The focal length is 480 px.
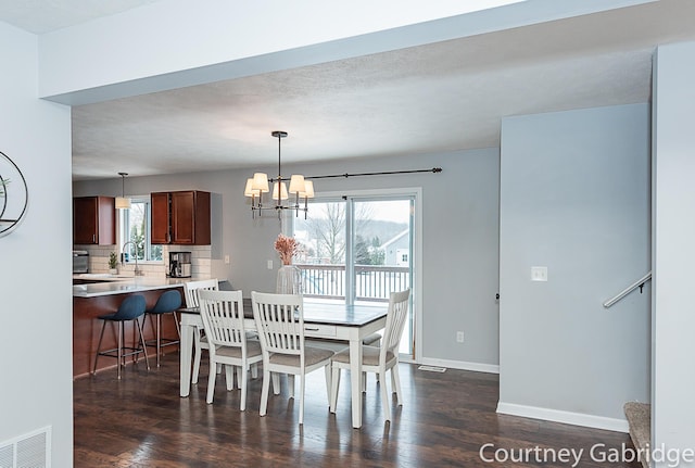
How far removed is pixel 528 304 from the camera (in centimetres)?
390

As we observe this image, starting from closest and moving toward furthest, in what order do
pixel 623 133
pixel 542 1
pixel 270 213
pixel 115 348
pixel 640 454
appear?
pixel 542 1
pixel 640 454
pixel 623 133
pixel 115 348
pixel 270 213

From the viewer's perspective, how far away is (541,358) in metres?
3.86

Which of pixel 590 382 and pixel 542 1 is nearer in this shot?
pixel 542 1

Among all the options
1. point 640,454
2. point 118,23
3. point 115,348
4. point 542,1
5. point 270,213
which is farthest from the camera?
point 270,213

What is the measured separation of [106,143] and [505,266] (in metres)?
4.08

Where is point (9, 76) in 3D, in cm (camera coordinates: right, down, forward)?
(-157, -73, 224)

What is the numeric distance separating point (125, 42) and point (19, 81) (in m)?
0.61

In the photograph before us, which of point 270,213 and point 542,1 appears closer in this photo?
point 542,1

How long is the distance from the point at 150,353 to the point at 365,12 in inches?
205

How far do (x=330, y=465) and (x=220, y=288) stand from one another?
405cm

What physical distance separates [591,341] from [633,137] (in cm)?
158

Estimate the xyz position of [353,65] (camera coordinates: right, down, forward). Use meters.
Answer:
(0.03, -0.97, 2.80)

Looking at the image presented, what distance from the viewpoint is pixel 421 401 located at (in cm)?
424

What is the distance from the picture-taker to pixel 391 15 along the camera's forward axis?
63.9 inches

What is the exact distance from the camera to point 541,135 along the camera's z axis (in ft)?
12.8

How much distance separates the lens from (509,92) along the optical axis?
3336mm

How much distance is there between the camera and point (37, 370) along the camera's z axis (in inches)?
92.2

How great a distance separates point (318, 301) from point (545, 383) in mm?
3138

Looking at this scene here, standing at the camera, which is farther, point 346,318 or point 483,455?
point 346,318

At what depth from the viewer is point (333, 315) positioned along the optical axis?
4.12 m

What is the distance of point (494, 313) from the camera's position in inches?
208

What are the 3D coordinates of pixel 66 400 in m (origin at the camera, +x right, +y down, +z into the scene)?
(-1.44, 0.85, 2.48)
